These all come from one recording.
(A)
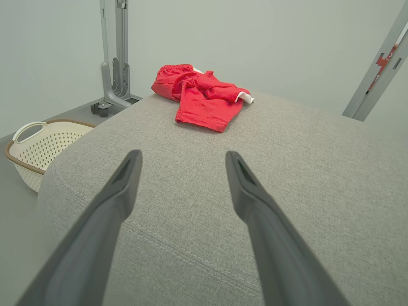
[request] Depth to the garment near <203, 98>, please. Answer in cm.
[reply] 37.2 cm
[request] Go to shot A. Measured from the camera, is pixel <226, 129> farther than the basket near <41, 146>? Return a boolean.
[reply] False
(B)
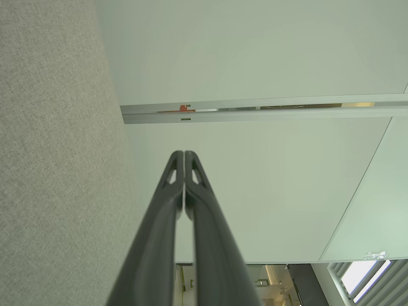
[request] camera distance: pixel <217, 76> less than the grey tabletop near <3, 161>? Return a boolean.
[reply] False
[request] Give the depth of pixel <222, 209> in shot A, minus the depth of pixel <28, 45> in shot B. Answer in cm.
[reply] 7.9 cm
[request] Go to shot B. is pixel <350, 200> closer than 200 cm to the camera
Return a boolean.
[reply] True
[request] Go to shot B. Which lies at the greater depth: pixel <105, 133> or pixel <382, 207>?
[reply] Pixel <382, 207>
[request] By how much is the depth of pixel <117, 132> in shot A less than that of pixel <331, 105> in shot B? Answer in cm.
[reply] 45.8 cm
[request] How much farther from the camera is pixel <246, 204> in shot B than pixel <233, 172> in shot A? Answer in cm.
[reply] 92.5 cm
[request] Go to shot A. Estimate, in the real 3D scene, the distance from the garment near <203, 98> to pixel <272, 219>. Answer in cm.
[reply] 32.4 cm
